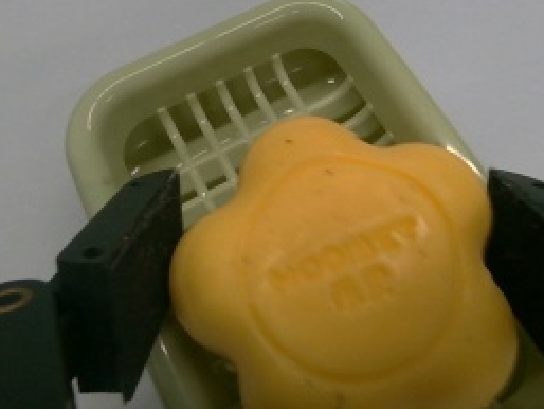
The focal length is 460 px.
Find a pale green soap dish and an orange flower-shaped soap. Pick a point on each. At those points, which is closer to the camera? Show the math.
Pale green soap dish: pixel (297, 60), depth ≈ 13.1 cm
Orange flower-shaped soap: pixel (335, 289), depth ≈ 6.7 cm
Depths: 6.7 < 13.1
Closer to the camera: orange flower-shaped soap
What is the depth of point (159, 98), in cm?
12.0
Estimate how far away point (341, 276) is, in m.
0.07
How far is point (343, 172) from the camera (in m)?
0.07
